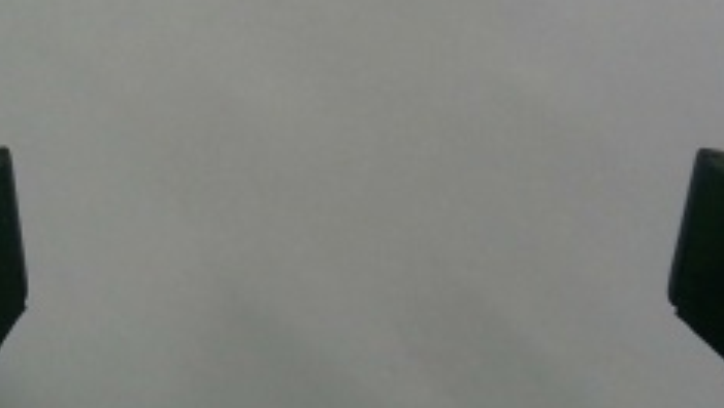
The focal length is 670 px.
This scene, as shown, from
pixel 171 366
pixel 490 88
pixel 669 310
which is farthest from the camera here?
pixel 490 88

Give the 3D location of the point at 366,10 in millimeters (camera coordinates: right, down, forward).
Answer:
(1, -72, 247)

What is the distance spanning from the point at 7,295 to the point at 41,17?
18.6 cm

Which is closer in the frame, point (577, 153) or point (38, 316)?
point (38, 316)

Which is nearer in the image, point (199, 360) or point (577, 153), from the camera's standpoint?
point (199, 360)

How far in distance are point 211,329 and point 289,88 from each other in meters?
0.086

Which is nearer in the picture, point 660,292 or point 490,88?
point 660,292

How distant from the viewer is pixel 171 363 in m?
0.194

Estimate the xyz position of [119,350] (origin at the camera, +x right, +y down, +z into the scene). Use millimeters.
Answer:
(-72, 43, 194)

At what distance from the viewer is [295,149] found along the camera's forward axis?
223 mm

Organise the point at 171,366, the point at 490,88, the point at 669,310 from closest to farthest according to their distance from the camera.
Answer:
1. the point at 171,366
2. the point at 669,310
3. the point at 490,88

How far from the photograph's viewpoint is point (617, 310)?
0.213m

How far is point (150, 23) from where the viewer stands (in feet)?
0.777

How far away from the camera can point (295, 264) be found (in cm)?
20.9

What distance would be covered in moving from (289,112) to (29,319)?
0.346 feet

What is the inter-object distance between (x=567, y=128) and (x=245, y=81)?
0.111 m

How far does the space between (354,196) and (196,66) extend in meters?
0.074

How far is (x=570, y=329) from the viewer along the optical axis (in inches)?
8.25

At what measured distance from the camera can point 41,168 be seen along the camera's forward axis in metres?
0.212

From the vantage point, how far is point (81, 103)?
0.222 meters

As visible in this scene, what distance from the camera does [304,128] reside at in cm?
22.6

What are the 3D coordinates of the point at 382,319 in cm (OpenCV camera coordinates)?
(0.5, 3.4, 20.5)

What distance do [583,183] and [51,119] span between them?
0.180 metres
